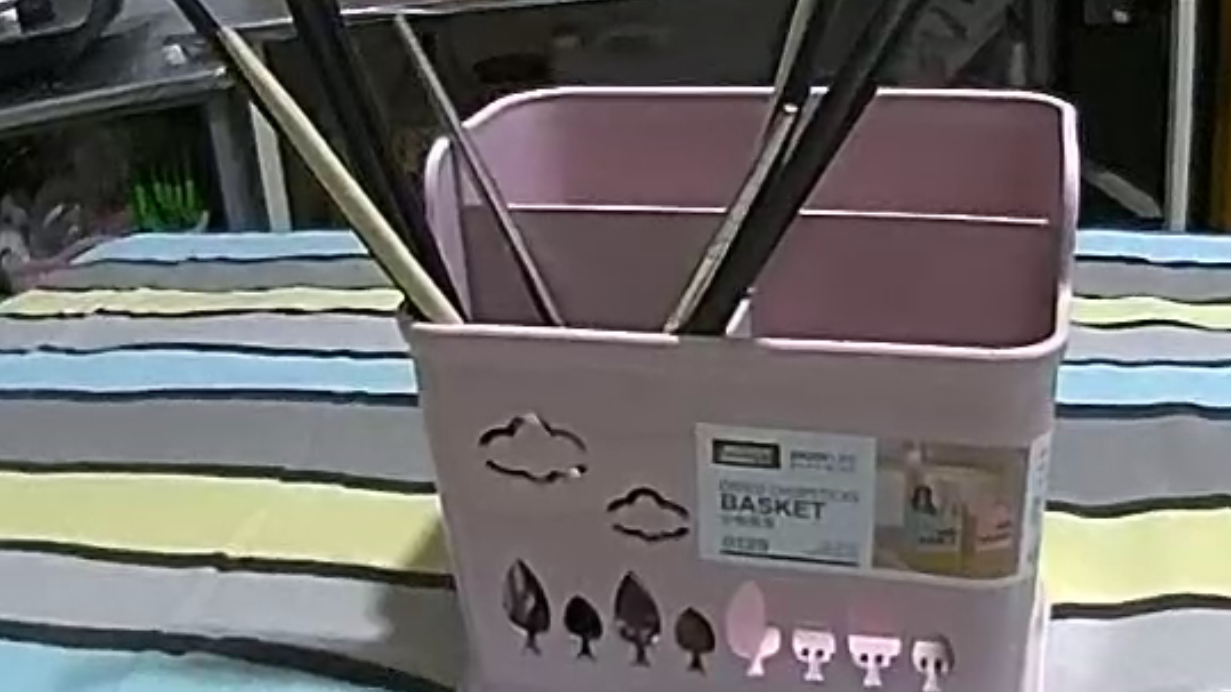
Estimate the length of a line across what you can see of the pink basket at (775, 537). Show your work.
Physical span ≈ 13.7 cm
Edge pixels: (421, 398), (1048, 441)
Span in the image = √((1048 - 421)² + (441 - 398)²) = 628 px
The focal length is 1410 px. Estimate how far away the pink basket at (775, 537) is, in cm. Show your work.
Depth = focal length × physical span / span in the image = 1410 × 13.7 / 628 = 30.8 cm
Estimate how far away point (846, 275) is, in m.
0.316
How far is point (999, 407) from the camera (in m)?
0.275
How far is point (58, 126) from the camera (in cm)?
135.5
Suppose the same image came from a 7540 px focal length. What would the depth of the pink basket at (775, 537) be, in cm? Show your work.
Depth = focal length × physical span / span in the image = 7540 × 13.7 / 628 = 164.5 cm
